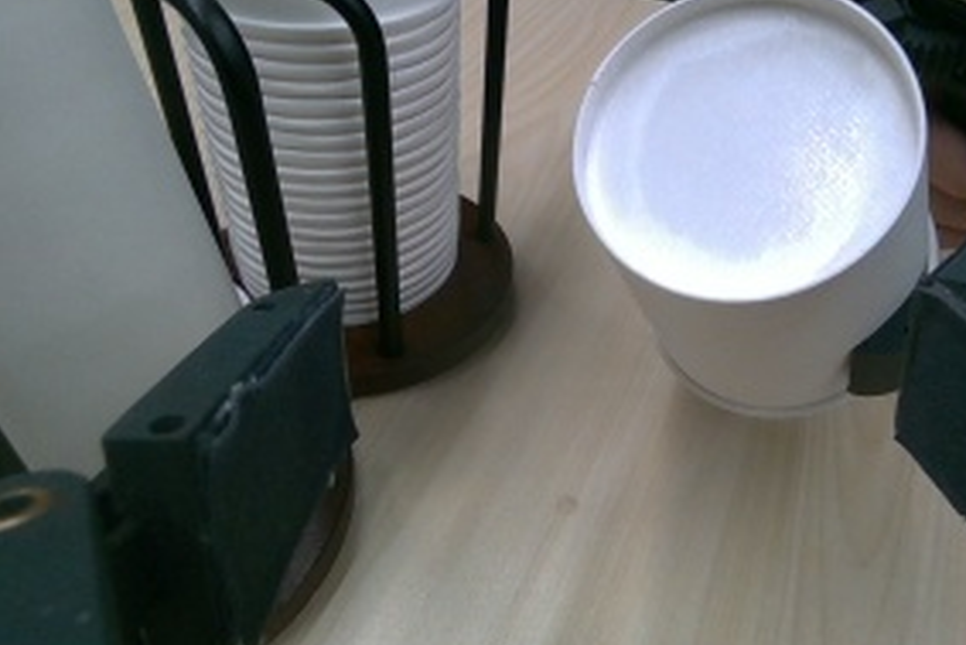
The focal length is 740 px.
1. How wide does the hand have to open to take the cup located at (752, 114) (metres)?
0.050 m wide.
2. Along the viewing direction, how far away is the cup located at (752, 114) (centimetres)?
The camera is 12.0 cm from the cup located at (752, 114).
